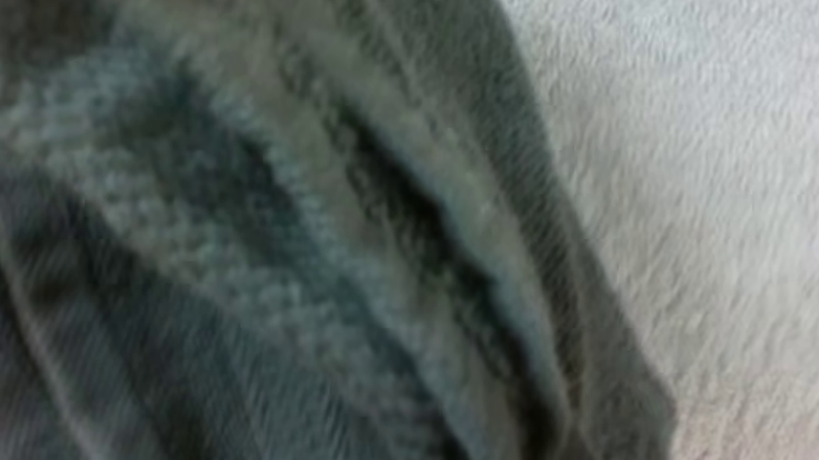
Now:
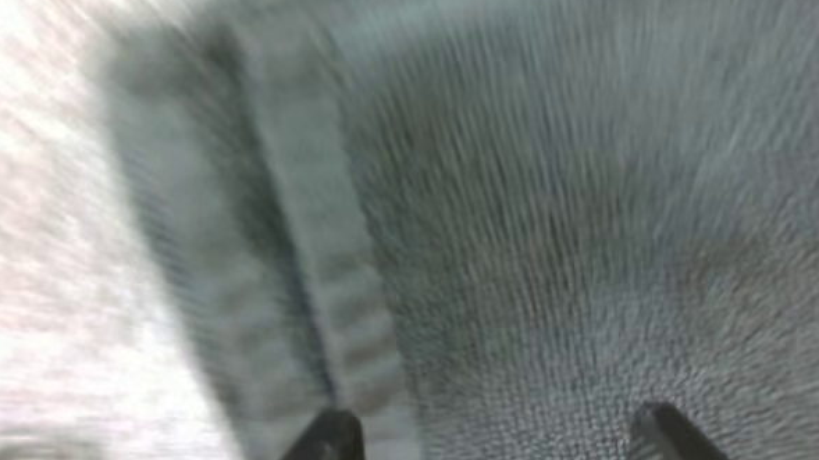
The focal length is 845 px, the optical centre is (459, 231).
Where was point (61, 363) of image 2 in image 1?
out of view
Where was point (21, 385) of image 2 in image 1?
out of view
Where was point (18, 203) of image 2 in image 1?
out of view
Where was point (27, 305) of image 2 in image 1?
out of view
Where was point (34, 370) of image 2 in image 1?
out of view
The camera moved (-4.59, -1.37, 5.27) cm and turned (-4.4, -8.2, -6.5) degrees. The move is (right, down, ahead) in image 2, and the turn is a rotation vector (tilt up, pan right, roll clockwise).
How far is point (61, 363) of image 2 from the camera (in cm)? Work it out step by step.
Match in image 1: out of view, so can't triangulate
Depth by eye ≈ 20.9 cm
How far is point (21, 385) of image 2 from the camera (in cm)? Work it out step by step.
Match in image 1: out of view, so can't triangulate
Depth by eye ≈ 21.1 cm
